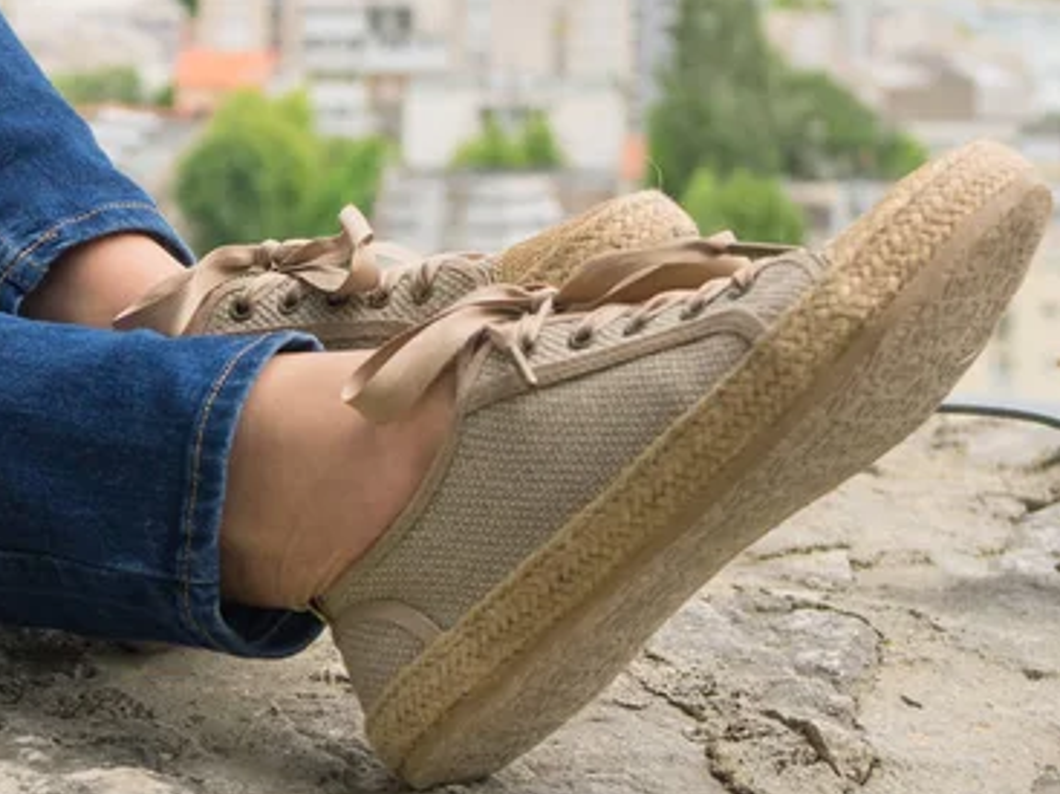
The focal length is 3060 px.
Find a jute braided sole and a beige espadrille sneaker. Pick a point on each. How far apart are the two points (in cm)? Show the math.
Jute braided sole: pixel (732, 469), depth ≈ 88.5 cm
Beige espadrille sneaker: pixel (648, 446), depth ≈ 89.7 cm
Gap across the image ≈ 2.3 cm
Depth gap = 89.7 − 88.5 = 1.2 cm
Distance = √(gap across the image² + depth gap²) = √(2.3² + 1.2²) = 2.6 cm
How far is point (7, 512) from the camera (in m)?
0.940
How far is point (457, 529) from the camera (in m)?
0.927
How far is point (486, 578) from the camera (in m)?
0.919
